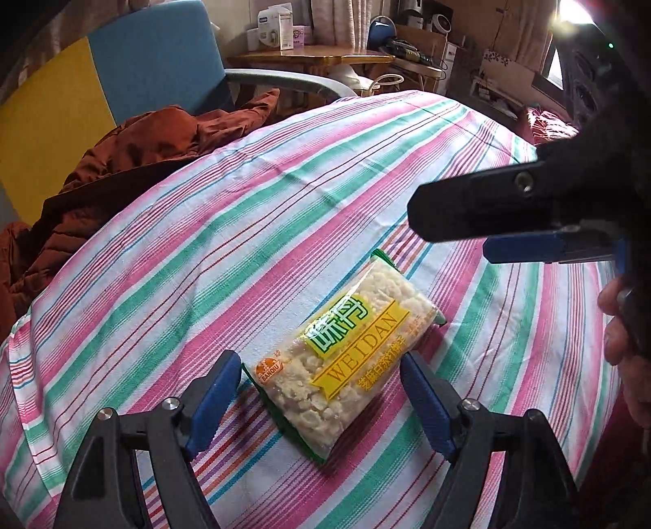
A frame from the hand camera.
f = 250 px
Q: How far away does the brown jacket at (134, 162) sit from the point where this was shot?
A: In camera coordinates, the brown jacket at (134, 162) has a depth of 23.7 cm.
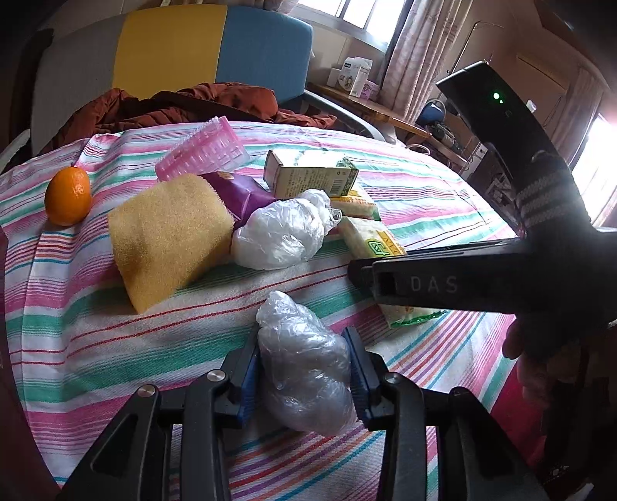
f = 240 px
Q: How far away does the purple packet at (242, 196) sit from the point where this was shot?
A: In camera coordinates, the purple packet at (242, 196) has a depth of 13.9 cm.
